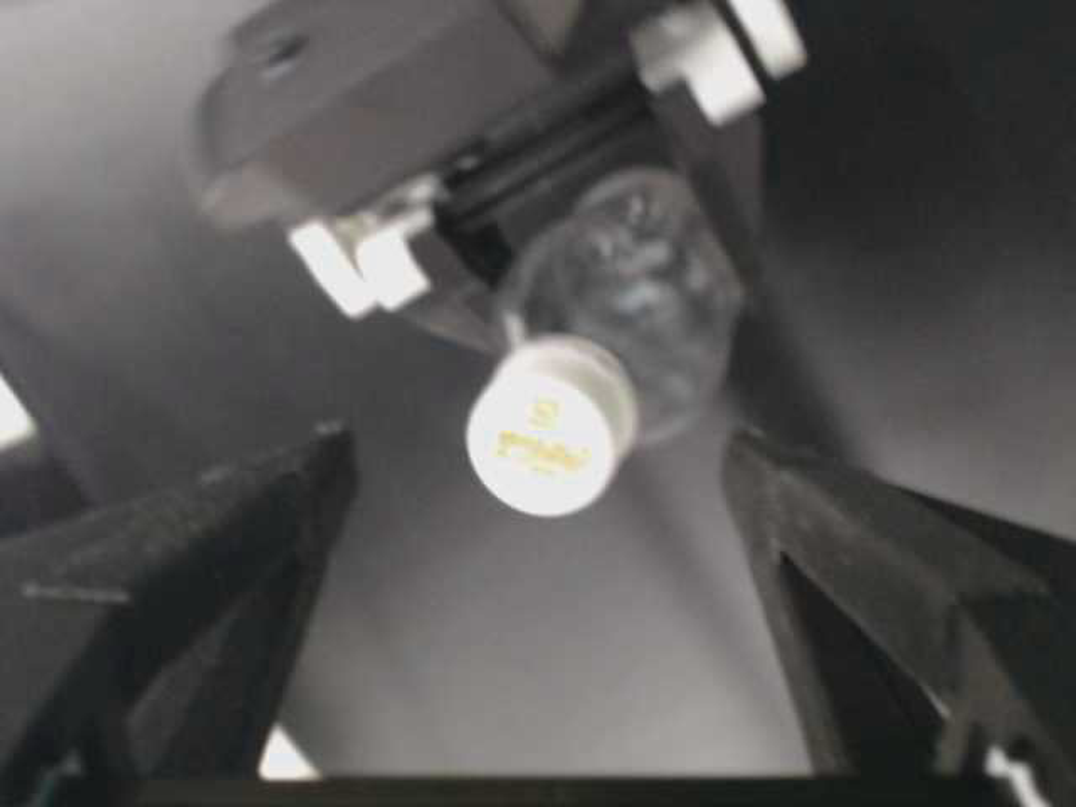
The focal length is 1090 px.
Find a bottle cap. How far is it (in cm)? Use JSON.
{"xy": [548, 427], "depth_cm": 21.5}
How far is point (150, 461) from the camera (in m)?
0.465
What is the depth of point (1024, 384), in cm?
36.7
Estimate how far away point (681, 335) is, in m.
0.275
